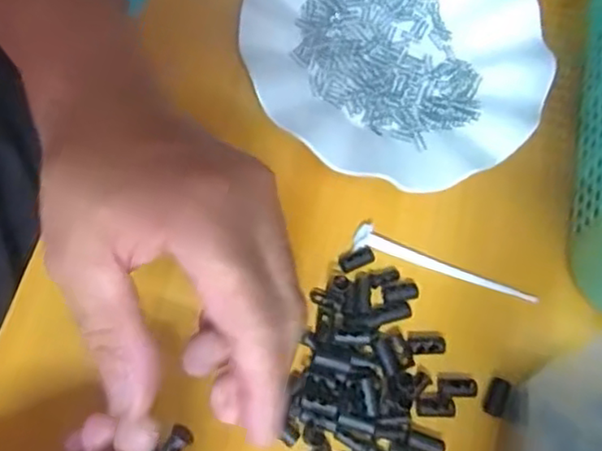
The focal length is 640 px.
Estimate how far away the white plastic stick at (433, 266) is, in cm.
35.5
